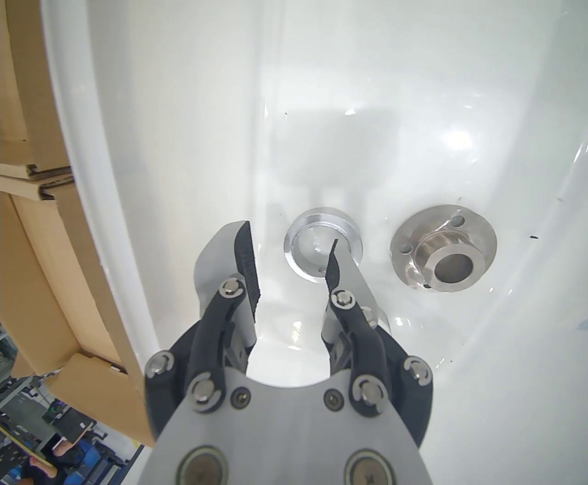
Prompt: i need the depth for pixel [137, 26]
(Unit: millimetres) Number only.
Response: 120

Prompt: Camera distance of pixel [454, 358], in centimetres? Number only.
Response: 16.7

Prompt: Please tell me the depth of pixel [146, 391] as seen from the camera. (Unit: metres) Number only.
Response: 0.064

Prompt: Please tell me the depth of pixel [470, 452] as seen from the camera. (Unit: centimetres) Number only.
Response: 22.6

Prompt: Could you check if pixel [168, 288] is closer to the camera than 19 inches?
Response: yes

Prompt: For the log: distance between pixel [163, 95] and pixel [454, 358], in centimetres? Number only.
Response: 28.4

